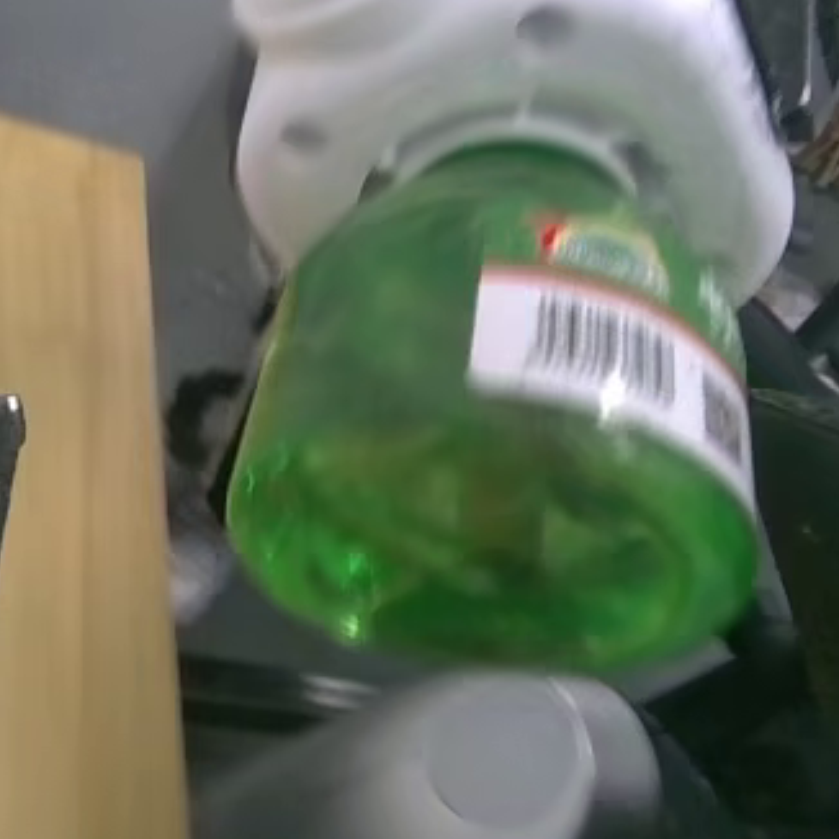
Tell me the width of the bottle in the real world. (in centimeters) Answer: Something like 4.3 centimeters.
